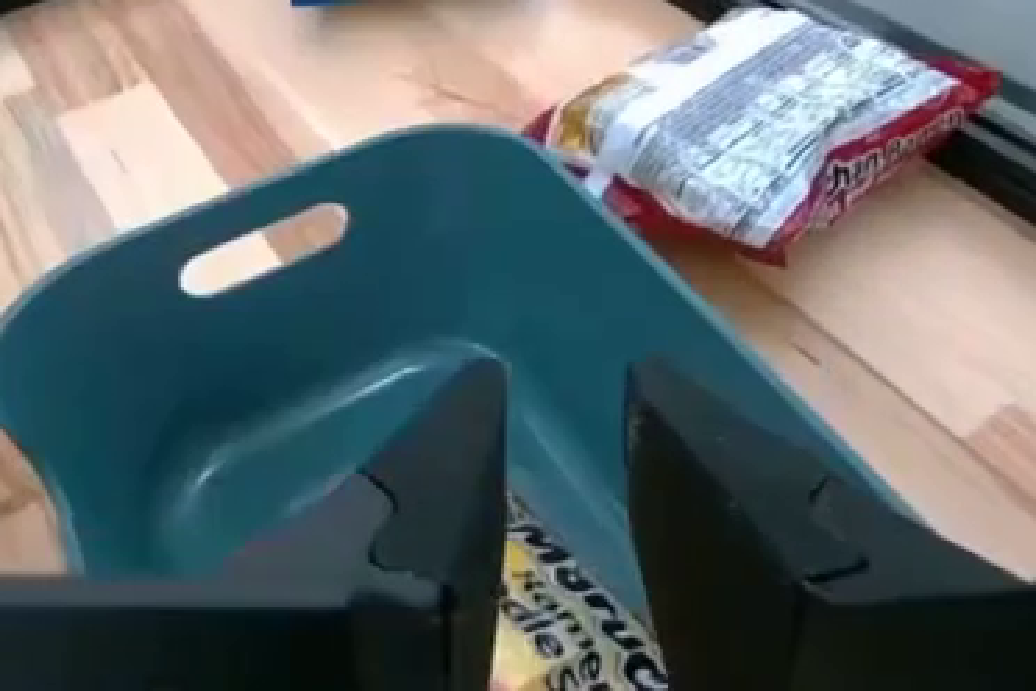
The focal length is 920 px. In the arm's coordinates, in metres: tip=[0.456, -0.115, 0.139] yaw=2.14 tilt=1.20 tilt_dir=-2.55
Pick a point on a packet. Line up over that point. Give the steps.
Packet: at (558, 628)
Going straight down, the gripper lands: below the picture
Gap right in the picture ≈ -0.002 m
Gap up in the picture ≈ 0.020 m
Picture right, in the arm's axes = (cos(yaw), sin(yaw)) = (cos(2.14), sin(2.14)) = (-0.539, 0.842)
Picture up, in the arm's axes = (-sin(yaw), cos(yaw)) = (-0.842, -0.539)
Move = gap right × picture right + gap up × picture up = -0.002 × (-0.539, 0.842) + 0.020 × (-0.842, -0.539) = (-0.016, -0.012) m
Target = tip + move = (0.456, -0.115) + (-0.016, -0.012) = (0.440, -0.127) m
Distance to move = √((-0.016)² + (-0.012)²) = 0.02000 m
Lined up before moving (within 0.02 m)? 0.02000 ≥ 0.02, so no
